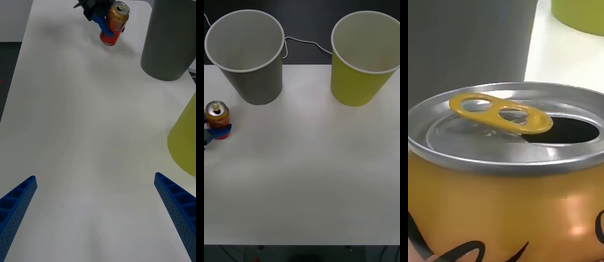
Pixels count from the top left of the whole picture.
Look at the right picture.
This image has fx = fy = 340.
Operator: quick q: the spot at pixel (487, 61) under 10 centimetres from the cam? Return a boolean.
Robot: false
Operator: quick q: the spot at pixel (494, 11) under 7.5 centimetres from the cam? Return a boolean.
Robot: false
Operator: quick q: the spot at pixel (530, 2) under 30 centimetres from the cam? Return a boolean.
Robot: true
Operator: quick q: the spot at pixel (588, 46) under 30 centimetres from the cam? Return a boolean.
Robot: false
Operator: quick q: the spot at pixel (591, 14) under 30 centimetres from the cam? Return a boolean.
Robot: false
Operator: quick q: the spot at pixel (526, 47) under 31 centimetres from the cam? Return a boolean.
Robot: true
